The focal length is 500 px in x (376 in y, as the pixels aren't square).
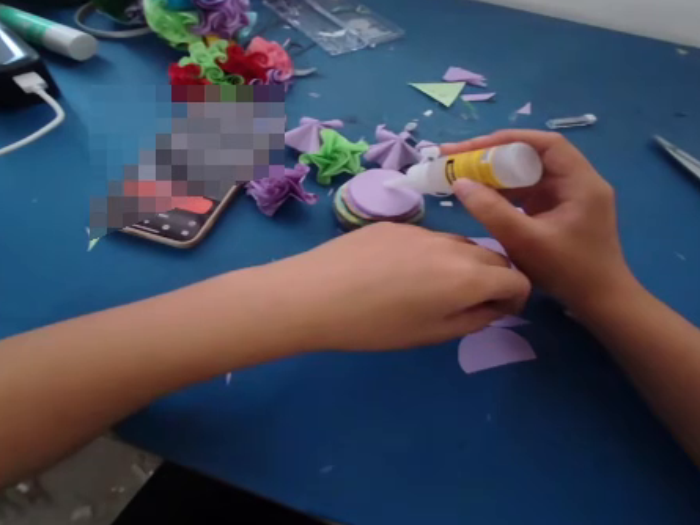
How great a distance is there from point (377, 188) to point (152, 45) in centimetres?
28.8

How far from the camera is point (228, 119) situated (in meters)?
0.407

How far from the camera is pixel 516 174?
23.9 cm

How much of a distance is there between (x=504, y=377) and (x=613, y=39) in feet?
1.524

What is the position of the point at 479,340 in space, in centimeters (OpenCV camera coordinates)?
(7.2, 5.5, 30.4)

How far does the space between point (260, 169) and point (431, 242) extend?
9.79 inches

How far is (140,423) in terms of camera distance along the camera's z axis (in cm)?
26.7

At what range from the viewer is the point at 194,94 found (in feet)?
1.277

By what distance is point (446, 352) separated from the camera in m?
0.300

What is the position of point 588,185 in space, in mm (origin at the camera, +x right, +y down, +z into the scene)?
(113, -49, 239)

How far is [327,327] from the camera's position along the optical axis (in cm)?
21.4

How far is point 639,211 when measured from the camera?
0.363 meters

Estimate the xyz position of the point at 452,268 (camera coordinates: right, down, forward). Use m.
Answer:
(0.042, 0.002, 0.215)

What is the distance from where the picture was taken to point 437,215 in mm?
332

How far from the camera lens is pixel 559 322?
315 mm
